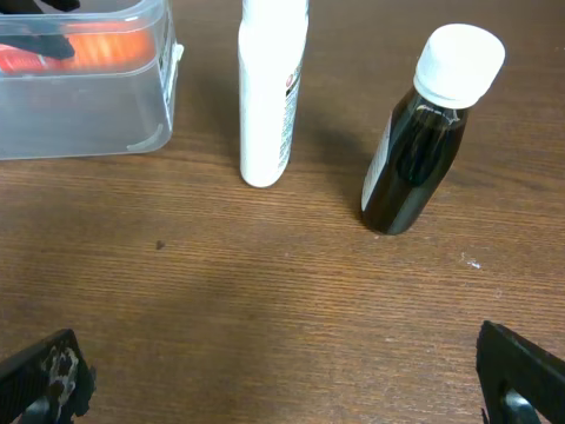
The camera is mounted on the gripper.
Question: As the camera sees it, on which side, right or left, is the white cap at (462, 58) free to be touched without a sideways swipe also catching the white bottle at (279, 77)?
Answer: right

Question: If this photo were rotated a quarter turn counterclockwise, would the white bottle at (279, 77) end up above or below the white cap at (462, 58)?
Answer: below

